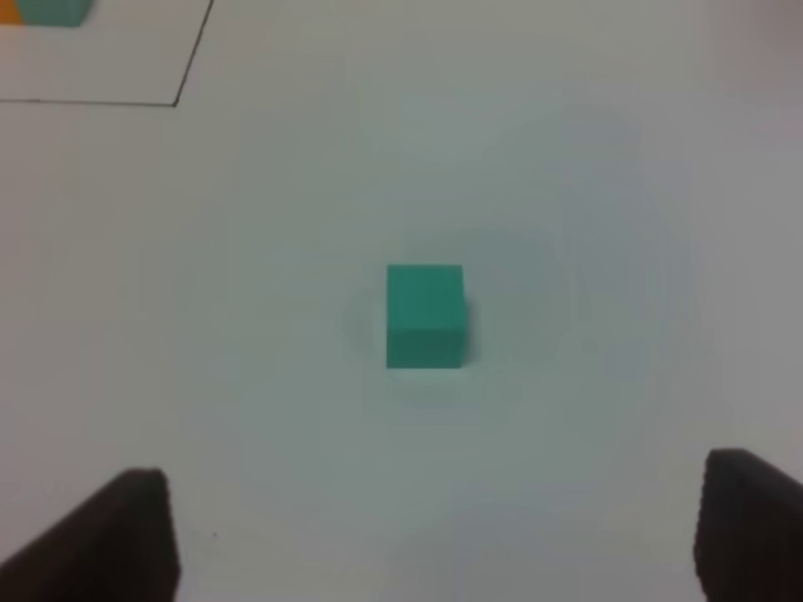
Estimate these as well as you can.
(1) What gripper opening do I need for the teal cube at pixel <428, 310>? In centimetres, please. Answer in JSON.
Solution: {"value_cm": 4.0}
